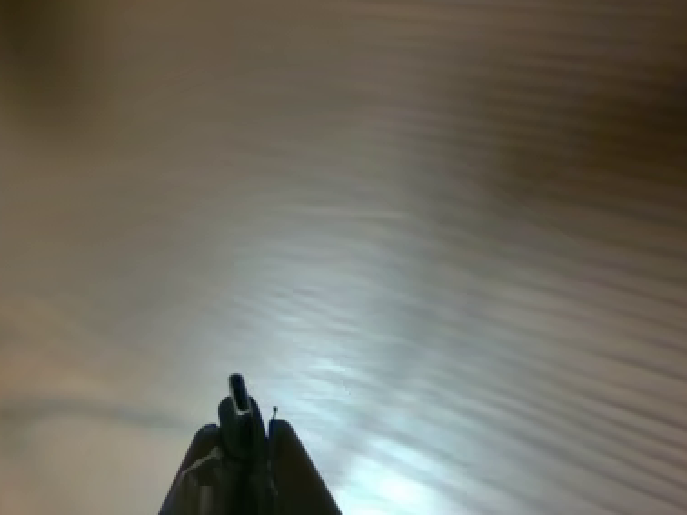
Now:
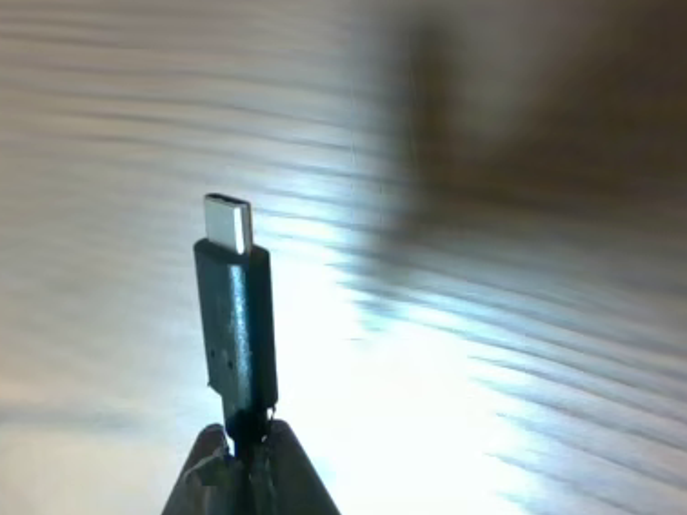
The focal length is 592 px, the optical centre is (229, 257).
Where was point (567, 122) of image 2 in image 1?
[565, 234]
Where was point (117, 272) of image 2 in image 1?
[188, 298]
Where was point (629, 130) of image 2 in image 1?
[608, 245]
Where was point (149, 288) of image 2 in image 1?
[214, 315]
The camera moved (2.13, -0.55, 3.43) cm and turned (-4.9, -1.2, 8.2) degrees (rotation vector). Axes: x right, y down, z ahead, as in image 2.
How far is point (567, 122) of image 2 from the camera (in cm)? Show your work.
In image 1: (565, 234)
Lens distortion: small
Without the rotation = (565, 234) rotated by (4.9, 1.2, -8.2) degrees = (575, 133)
Parallax in y = 133 − 122 = 11 px
Pixels from centre = 133 − 257 = -124 px
Depth = (focal length × move down − pixels from centre × move ahead) ÷ parallax = (592 × (-0.55) − (-124) × 3.43) ÷ 11 = (-325.6 − (-425.32)) ÷ 11 = 99.72 ÷ 11 = 9.1 cm
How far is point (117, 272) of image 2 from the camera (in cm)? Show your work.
In image 1: (188, 298)
Lens distortion: small
Without the rotation = (188, 298) rotated by (4.9, 1.2, -8.2) degrees = (203, 252)
Parallax in x = 203 − 117 = 86 px
Pixels from centre = 203 − 229 = -26 px
Depth = (focal length × move right − pixels from centre × move ahead) ÷ parallax = (592 × 2.13 − (-26) × 3.43) ÷ 86 = (1260.96 − (-89.18)) ÷ 86 = 1350.14 ÷ 86 = 15.7 cm
